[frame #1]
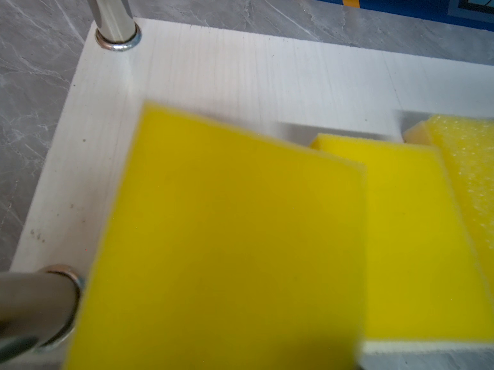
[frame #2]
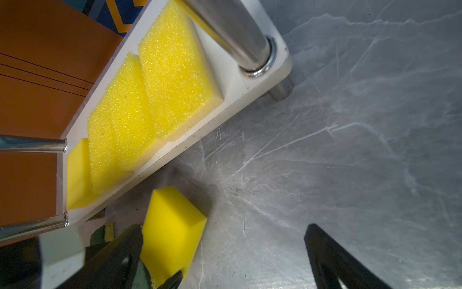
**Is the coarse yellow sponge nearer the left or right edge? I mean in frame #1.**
Right.

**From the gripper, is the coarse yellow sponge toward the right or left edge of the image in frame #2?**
Left.

